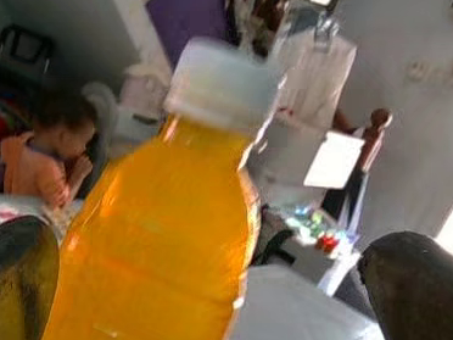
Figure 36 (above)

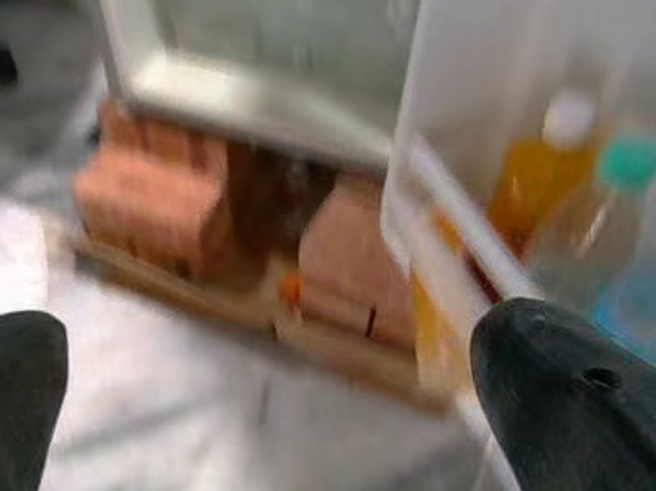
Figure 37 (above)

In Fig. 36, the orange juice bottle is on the left.
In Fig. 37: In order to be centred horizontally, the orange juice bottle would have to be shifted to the left.
